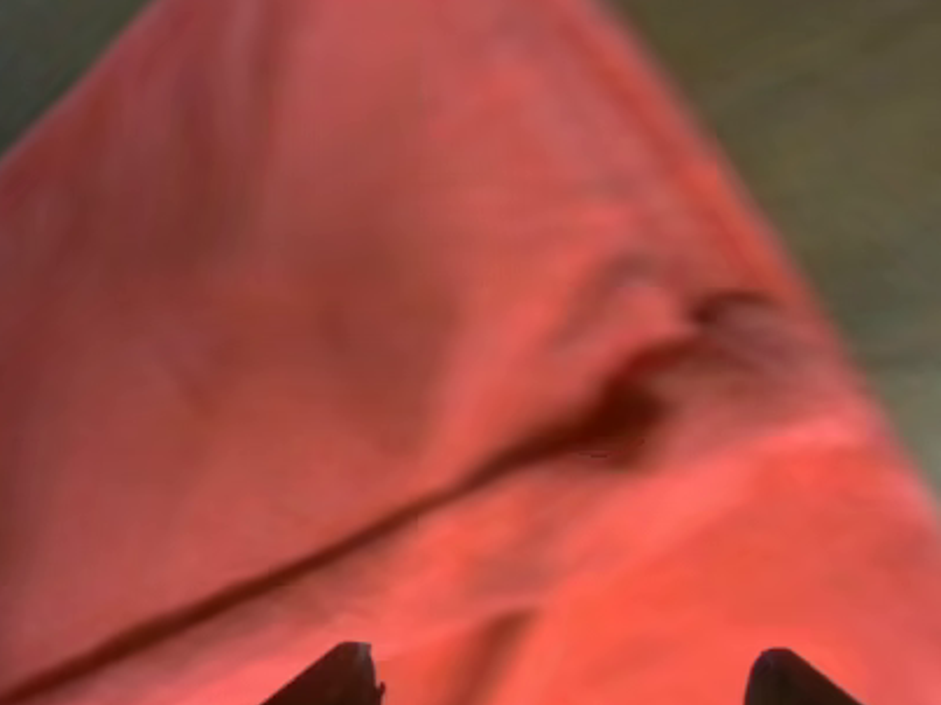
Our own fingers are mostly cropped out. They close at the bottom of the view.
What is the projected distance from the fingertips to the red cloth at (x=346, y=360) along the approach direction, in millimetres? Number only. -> 158
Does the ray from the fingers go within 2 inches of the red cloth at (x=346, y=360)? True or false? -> false
